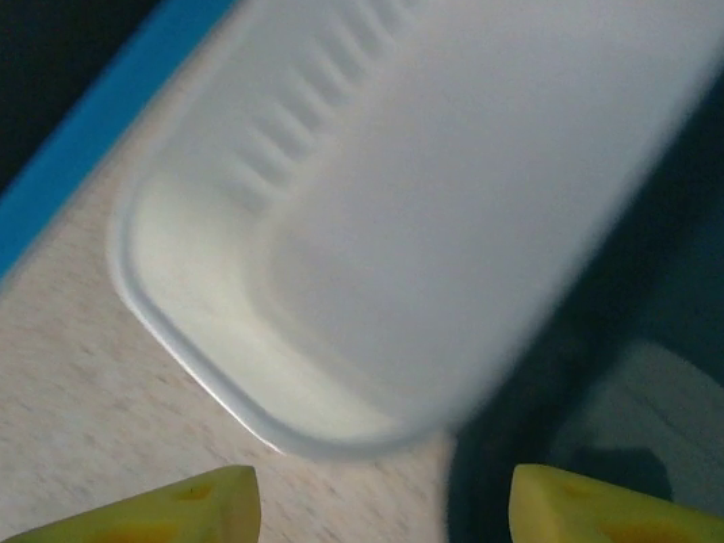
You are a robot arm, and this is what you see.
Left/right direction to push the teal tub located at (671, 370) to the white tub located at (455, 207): left.
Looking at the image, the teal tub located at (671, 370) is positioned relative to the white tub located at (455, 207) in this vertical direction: down.
